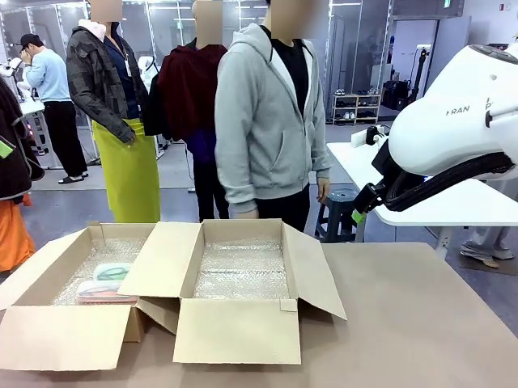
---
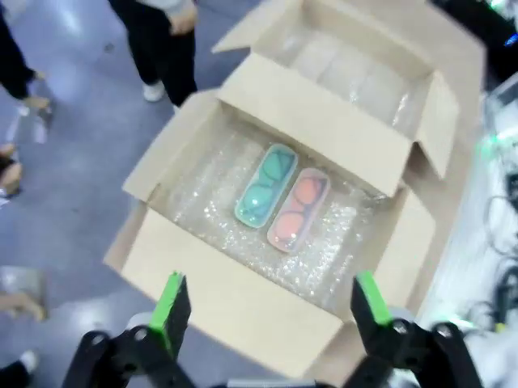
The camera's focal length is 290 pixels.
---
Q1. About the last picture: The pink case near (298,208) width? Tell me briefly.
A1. Close to 0.064 m.

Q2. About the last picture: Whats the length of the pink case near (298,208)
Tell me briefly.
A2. around 0.173 m

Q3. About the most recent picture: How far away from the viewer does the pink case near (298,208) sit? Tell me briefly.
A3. Approximately 0.541 m.

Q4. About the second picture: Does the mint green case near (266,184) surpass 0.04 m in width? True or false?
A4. true

